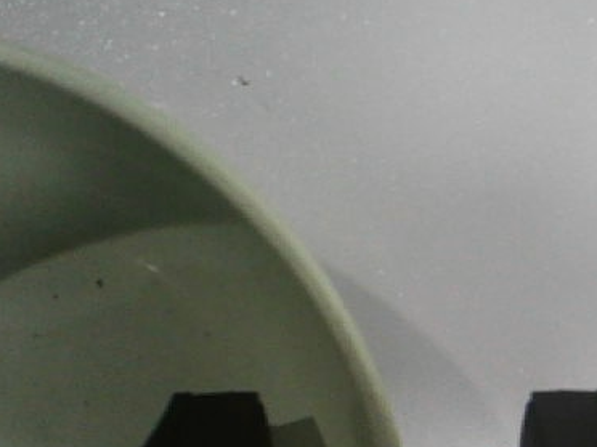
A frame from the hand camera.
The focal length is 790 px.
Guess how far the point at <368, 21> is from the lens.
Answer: roughly 154 millimetres
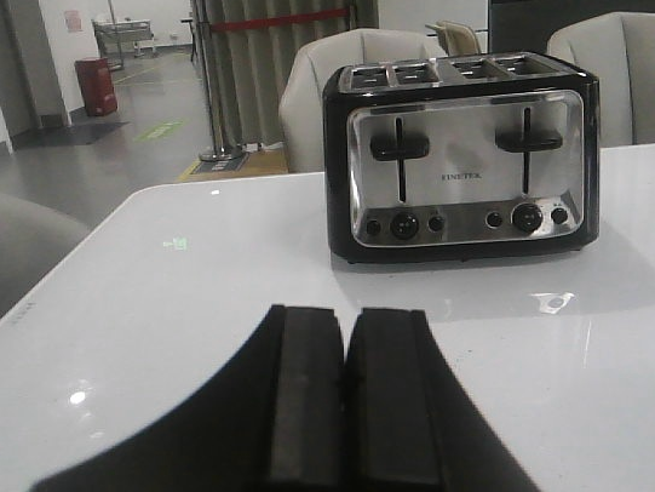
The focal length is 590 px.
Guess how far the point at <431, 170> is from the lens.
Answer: roughly 548 millimetres
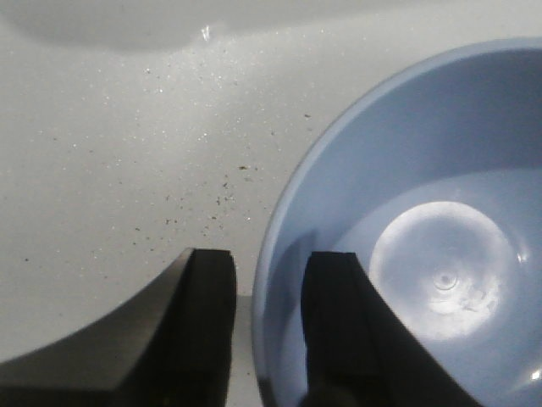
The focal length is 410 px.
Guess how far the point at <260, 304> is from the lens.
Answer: roughly 100 millimetres
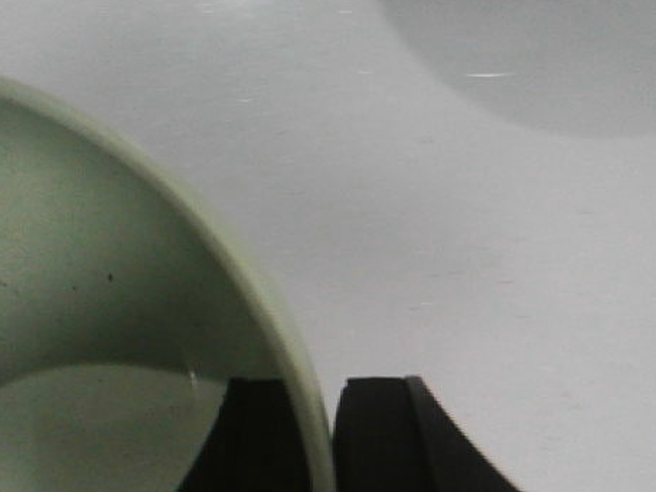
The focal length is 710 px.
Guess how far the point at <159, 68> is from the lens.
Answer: roughly 286 millimetres
